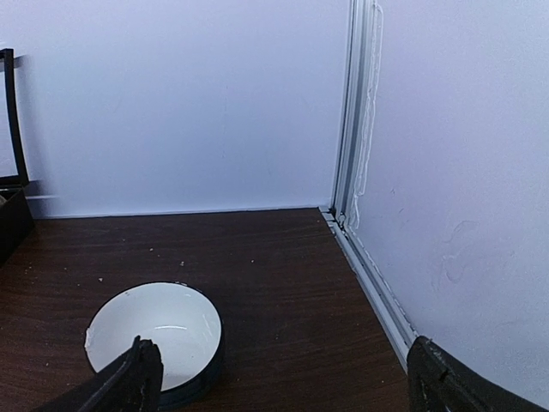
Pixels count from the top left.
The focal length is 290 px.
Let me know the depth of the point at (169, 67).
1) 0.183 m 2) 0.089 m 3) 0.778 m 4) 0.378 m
4) 0.378 m

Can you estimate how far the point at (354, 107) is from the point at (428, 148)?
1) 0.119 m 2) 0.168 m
2) 0.168 m

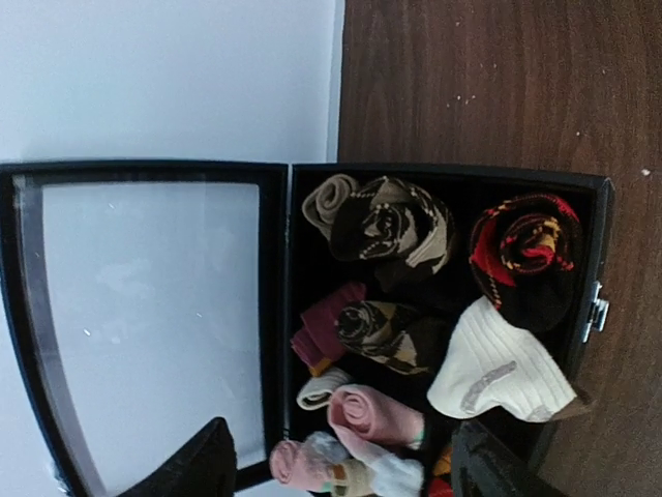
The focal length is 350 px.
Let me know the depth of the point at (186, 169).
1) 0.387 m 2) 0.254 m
2) 0.254 m

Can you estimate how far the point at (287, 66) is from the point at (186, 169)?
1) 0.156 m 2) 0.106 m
1) 0.156 m

